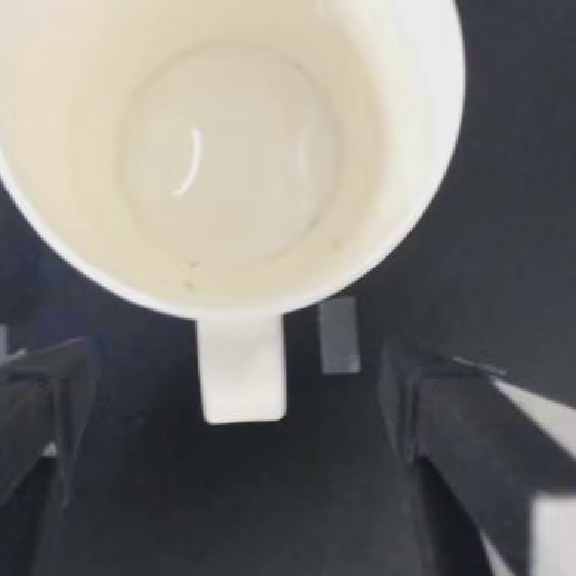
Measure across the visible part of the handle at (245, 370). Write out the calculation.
Actual size ≈ 1.5 cm
Edges: (200, 373), (285, 368)
Size in the image = sqrt((285 - 200)^2 + (373 - 368)^2) = 85 px
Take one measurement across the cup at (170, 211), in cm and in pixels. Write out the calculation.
Actual size ≈ 6.5 cm
Edges: (21, 211), (424, 211)
Size in the image = 424 - 21 = 403 px
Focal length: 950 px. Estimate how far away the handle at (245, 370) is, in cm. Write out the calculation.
Depth = focal length * actual size / size in the image = 950 * 1.5 / 85 = 16.8 cm
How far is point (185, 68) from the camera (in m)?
0.24
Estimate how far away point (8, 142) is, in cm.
15.6
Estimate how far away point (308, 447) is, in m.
0.24
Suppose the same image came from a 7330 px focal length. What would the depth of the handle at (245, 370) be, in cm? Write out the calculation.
Depth = focal length * actual size / size in the image = 7330 * 1.5 / 85 = 129.4 cm
